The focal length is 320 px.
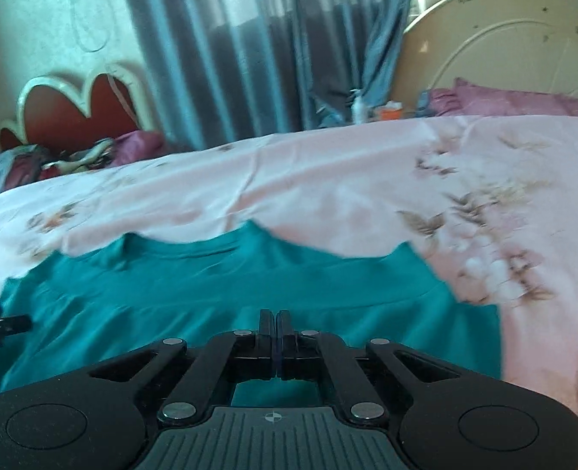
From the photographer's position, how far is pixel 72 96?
1414mm

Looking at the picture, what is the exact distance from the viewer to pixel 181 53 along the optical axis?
125.6 cm

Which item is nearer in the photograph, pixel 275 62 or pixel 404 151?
pixel 404 151

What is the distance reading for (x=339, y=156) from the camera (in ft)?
1.278

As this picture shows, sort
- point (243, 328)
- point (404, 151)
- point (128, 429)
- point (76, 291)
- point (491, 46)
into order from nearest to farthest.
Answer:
point (128, 429), point (243, 328), point (76, 291), point (404, 151), point (491, 46)

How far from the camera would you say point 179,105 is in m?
1.434

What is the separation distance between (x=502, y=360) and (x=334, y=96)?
1.400 metres

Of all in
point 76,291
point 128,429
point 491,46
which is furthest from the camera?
point 491,46

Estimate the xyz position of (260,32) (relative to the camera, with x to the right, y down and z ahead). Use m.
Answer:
(-0.116, -0.890, 1.202)

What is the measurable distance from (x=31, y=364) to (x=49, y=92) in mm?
1950

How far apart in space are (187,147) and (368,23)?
43.10 inches

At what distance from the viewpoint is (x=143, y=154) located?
4.788ft

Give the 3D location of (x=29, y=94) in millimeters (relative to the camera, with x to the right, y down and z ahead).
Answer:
(-1619, -906, 1376)

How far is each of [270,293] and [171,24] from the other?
1456 mm

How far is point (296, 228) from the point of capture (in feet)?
1.012

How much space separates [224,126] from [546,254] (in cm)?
150.6

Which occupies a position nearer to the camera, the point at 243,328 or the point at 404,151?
the point at 243,328

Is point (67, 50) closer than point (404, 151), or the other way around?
point (404, 151)

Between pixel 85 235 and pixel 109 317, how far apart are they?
6.95 inches

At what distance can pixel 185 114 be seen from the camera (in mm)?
1457

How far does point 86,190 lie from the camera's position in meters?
0.474

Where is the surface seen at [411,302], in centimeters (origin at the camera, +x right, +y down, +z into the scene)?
(8.8, 4.8, 21.5)

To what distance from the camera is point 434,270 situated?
0.792 feet
